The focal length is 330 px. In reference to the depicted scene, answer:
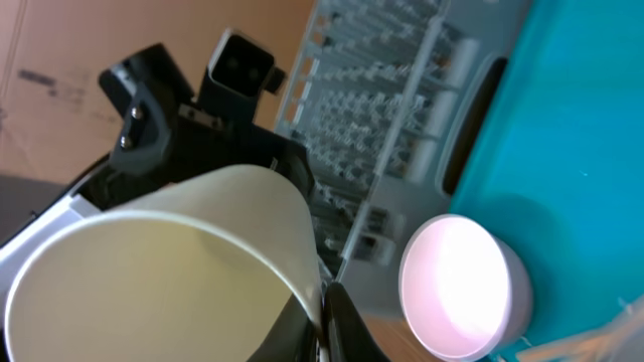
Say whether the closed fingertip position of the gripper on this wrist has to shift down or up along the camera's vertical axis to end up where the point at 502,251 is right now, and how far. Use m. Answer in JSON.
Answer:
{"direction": "down", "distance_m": 0.020}

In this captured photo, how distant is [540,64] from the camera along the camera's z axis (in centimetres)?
30.5

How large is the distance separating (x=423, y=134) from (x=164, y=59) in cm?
25.9

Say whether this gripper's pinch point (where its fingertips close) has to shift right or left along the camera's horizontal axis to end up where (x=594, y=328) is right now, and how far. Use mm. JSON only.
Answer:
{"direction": "right", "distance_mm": 187}

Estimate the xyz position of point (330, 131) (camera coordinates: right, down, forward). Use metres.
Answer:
(0.021, -0.094, 0.635)

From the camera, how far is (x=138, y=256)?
11.0cm

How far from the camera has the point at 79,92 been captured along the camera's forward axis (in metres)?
0.769

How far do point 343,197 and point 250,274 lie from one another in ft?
1.377

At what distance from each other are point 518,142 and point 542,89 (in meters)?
0.051

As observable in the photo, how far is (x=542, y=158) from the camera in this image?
281 millimetres

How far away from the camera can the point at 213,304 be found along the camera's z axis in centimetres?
12.9

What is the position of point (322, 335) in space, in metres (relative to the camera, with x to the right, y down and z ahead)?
(0.001, 0.035, 0.074)

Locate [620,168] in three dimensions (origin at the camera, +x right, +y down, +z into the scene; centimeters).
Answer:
(21.4, -0.8, 23.1)

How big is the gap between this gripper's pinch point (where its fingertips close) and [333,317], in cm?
2.5

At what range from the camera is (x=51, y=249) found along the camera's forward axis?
7.9 centimetres

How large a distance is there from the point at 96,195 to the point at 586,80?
1.407 feet

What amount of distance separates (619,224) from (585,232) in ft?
0.068

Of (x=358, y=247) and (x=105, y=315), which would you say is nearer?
(x=105, y=315)

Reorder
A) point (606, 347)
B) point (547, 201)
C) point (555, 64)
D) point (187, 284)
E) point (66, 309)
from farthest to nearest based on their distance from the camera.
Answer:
1. point (555, 64)
2. point (547, 201)
3. point (606, 347)
4. point (187, 284)
5. point (66, 309)

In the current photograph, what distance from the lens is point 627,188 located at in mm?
224

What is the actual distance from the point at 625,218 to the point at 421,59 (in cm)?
20.1

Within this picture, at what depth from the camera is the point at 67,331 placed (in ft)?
0.303

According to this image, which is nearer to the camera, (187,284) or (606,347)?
(187,284)

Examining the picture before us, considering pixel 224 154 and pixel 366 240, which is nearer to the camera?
pixel 224 154

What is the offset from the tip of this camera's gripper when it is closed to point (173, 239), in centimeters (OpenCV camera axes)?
(-5.5, -1.2, 2.8)

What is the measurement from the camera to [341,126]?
604 mm

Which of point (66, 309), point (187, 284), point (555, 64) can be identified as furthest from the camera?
point (555, 64)
